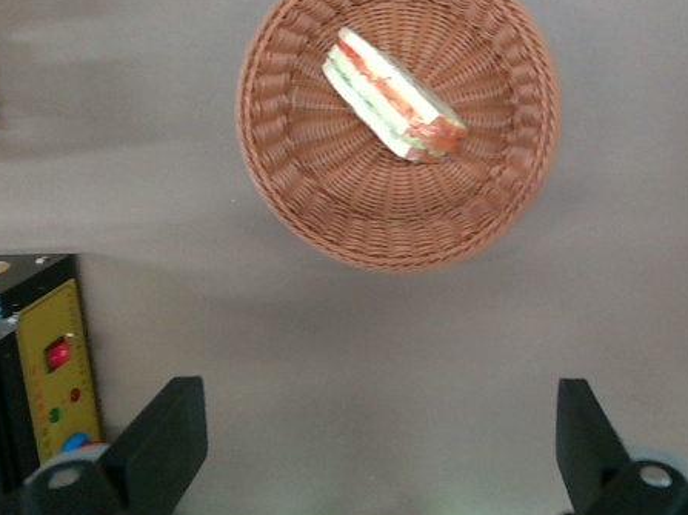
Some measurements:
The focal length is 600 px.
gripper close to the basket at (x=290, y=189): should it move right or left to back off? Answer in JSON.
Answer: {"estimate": "right"}
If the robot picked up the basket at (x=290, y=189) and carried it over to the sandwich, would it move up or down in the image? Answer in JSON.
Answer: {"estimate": "up"}
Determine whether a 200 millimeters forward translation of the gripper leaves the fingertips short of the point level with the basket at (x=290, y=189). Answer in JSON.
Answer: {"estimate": true}
